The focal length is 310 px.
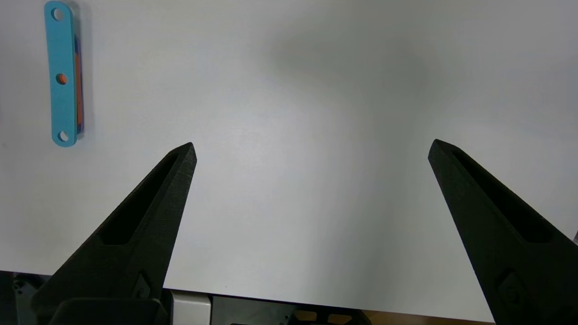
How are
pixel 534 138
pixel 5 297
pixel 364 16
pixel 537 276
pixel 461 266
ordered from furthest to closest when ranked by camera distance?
pixel 5 297
pixel 461 266
pixel 534 138
pixel 364 16
pixel 537 276

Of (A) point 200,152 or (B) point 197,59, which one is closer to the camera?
(B) point 197,59

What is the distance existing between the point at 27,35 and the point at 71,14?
51 millimetres

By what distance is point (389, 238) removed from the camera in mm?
313

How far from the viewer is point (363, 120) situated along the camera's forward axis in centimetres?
27.8

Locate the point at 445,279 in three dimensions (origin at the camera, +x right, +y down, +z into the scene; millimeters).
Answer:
(171, 128, 330)

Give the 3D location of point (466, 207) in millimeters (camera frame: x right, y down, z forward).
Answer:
(56, 14, 97)

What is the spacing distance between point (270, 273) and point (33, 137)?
26.1 cm

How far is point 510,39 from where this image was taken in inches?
10.24

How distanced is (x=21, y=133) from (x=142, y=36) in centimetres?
14.7

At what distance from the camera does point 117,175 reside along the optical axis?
0.29m

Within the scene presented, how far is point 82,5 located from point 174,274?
0.26 m

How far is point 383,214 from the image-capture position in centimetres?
30.5

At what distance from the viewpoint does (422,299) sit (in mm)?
338

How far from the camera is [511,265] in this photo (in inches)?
3.04

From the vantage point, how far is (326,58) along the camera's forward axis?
0.26 metres

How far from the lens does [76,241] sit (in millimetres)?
311

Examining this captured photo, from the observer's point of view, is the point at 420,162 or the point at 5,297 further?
the point at 5,297

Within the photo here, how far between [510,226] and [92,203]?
1.097 feet

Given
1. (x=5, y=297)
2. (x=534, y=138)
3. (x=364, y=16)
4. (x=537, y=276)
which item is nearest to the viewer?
(x=537, y=276)

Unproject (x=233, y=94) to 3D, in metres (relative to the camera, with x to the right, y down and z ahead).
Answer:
(-0.049, -0.060, 0.270)

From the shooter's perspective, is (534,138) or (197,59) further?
(534,138)
